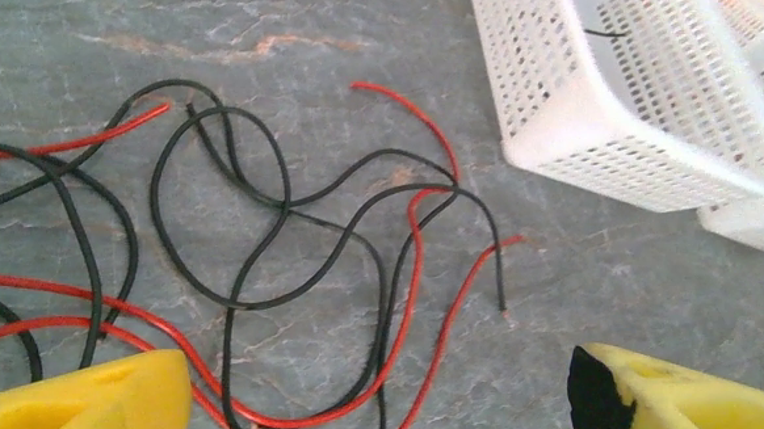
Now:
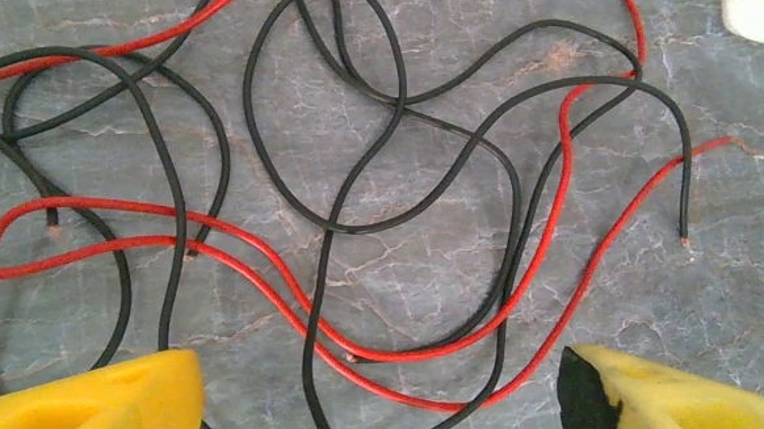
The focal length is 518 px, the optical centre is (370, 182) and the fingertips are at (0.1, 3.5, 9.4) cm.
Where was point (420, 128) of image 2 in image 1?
[300, 227]
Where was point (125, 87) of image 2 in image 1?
[47, 181]
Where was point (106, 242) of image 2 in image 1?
[13, 324]
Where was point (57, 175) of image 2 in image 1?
out of view
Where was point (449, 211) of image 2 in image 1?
[329, 295]
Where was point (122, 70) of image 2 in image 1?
[46, 165]
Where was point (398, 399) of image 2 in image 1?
out of view
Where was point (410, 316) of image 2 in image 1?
[303, 387]
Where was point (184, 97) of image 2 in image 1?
[94, 196]
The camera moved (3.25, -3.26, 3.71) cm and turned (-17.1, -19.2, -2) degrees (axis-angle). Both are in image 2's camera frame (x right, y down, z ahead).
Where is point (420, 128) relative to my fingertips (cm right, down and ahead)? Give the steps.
Match in image 1: (300, 227)
Lens distortion: small
Without the rotation = (300, 227) rotated by (17.1, 19.2, 2) degrees = (478, 69)
Parallax in y = 69 − 128 = -59 px
Pixels from centre = 69 − 182 = -113 px
Depth = (focal length × move down − pixels from centre × move ahead) / parallax = (518 × (-3.26) − (-113) × 3.71) / (-59) = (-1688.68 − (-419.23)) / (-59) = -1269.45 / (-59) = 21.5 cm
Right of the camera = (x − centre x) × depth / focal length = (420 − 370) × 21.5 / 518 = 2.1 cm
Down from the camera = (y − centre y) × depth / focal length = (128 − 182) × 21.5 / 518 = -2.2 cm
Offset = (right, down, depth) − fingertips = (2.1, -2.2, 21.5) − (0.1, 3.5, 9.4) = (2.0, -5.7, 12.1) cm
Would the fingertips close on that exact spot? no
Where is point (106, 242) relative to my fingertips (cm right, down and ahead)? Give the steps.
Match in image 1: (13, 324)
Lens distortion: small
Without the rotation = (13, 324) rotated by (17.1, 19.2, 2) degrees = (233, 148)
Parallax in x = 233 − 106 = 127 px
Pixels from centre = 233 − 370 = -137 px
Depth = (focal length × move right − pixels from centre × move ahead) / parallax = (518 × 3.25 − (-137) × 3.71) / 127 = (1683.5 − (-508.27)) / 127 = 2191.77 / 127 = 17.3 cm
Right of the camera = (x − centre x) × depth / focal length = (106 − 370) × 17.3 / 518 = -8.8 cm
Down from the camera = (y − centre y) × depth / focal length = (242 − 182) × 17.3 / 518 = 2.0 cm
Offset = (right, down, depth) − fingertips = (-8.8, 2.0, 17.3) − (0.1, 3.5, 9.4) = (-8.9, -1.5, 7.9) cm
Would the fingertips close on that exact spot? no
